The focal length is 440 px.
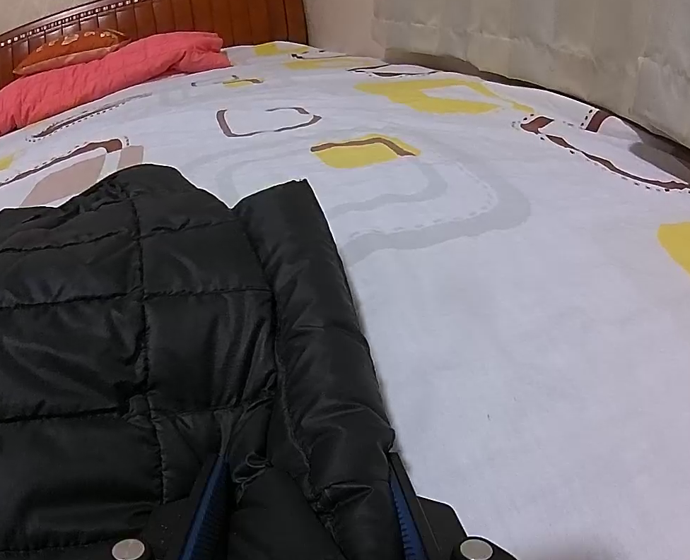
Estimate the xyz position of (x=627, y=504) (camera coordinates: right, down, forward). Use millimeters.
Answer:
(92, 65, 103)

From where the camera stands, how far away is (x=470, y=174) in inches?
12.40

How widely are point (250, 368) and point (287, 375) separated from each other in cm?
1.3

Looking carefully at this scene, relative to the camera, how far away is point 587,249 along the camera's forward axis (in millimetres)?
231

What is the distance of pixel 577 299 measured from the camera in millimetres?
191

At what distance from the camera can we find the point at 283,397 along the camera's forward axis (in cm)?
12.2

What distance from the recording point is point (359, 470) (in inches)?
3.93

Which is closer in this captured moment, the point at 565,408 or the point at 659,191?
the point at 565,408

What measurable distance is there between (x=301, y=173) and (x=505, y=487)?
0.260 meters

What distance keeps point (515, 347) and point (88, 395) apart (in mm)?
154

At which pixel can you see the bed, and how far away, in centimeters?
(545, 348), 16.2 centimeters

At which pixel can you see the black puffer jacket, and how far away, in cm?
(29, 368), 10.8 cm

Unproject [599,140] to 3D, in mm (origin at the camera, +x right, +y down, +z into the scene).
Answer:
(311, -185, 450)

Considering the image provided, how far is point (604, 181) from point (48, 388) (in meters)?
0.410

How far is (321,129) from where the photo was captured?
0.420 meters

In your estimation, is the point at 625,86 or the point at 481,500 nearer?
the point at 481,500

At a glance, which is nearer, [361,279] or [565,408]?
[565,408]

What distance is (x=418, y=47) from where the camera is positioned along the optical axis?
0.874 m

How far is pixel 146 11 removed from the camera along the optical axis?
4.424 ft
